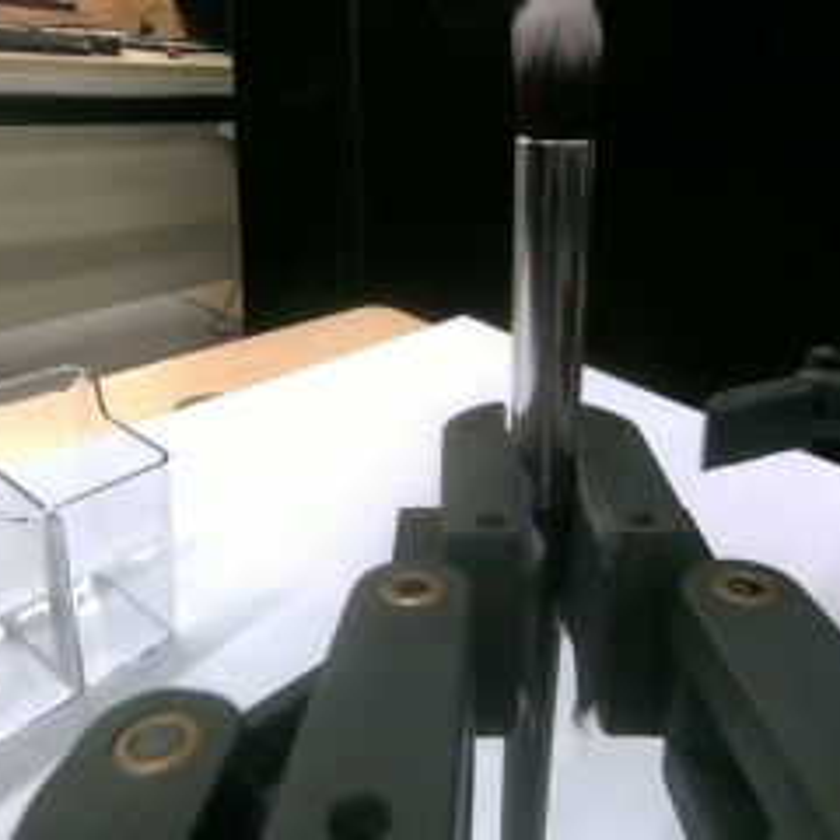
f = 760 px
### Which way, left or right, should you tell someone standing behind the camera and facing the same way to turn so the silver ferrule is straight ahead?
Right.

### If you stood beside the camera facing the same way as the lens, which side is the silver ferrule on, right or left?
Right.

